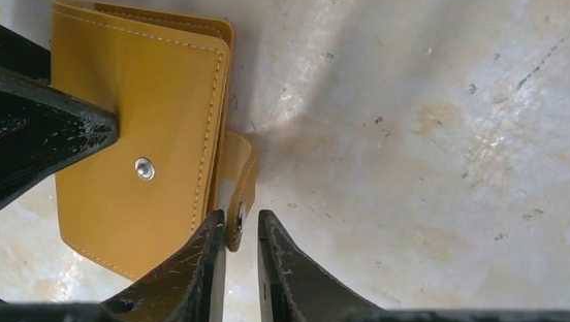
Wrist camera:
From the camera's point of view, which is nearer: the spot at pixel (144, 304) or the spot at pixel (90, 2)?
the spot at pixel (144, 304)
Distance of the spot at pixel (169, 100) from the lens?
I'd estimate 14.6 cm.
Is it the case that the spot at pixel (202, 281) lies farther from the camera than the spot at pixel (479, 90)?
no
